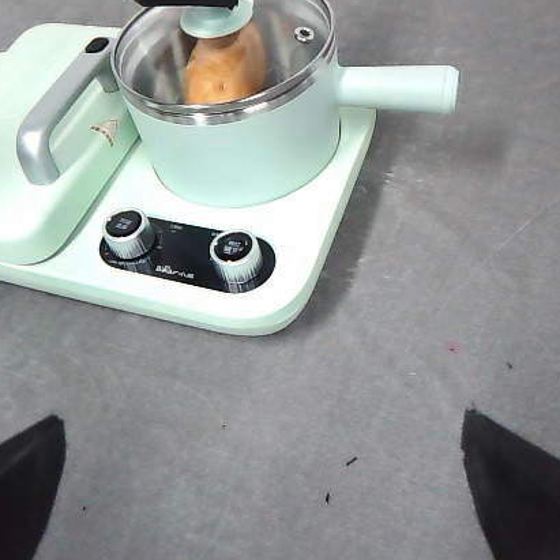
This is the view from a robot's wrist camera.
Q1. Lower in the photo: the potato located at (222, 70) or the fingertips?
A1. the fingertips

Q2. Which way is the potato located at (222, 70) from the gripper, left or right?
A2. left

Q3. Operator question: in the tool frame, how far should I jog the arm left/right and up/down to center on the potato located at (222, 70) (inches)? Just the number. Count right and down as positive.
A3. [-1.1, -2.3]

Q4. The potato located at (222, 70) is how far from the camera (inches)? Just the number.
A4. 16.6

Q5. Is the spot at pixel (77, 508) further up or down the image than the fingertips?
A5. down

